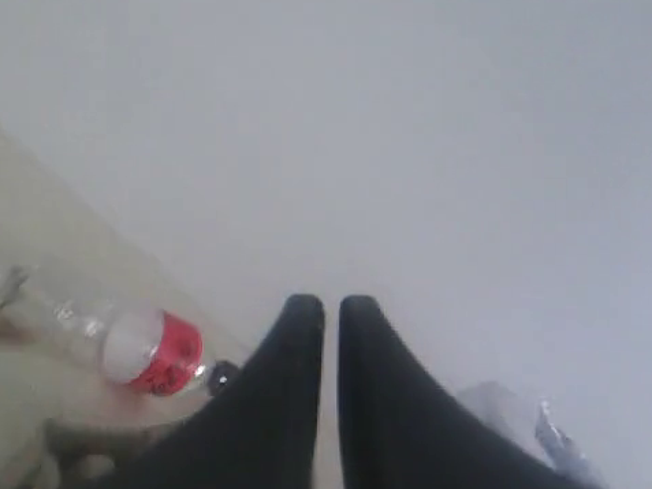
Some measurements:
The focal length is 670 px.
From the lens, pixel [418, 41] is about 0.636 m away.
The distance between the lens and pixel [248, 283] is 0.763 m.
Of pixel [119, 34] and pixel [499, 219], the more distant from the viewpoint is pixel [499, 219].
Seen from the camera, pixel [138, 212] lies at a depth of 0.707 m.
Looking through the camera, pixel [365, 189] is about 0.717 m away.
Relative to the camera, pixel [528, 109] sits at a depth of 0.676 m.
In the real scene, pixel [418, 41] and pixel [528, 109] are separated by 0.137 m, point to point.
